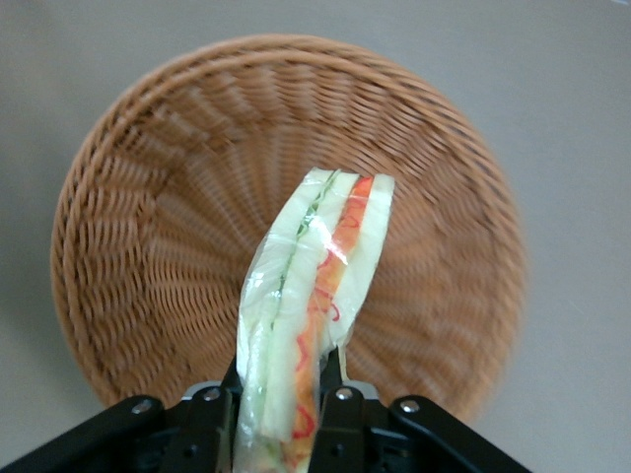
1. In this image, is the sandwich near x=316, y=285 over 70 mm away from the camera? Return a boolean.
True
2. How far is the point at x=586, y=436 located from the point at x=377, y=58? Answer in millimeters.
~322 mm
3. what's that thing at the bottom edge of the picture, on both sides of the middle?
it's a black gripper with silver screws.
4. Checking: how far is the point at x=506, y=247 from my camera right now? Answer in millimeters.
~224 mm
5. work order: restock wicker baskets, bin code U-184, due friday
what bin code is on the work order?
U-184
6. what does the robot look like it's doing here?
it seems to be picking up a wrapped sandwich from a basket or placing it in one.
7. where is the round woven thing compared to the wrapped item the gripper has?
underneath it
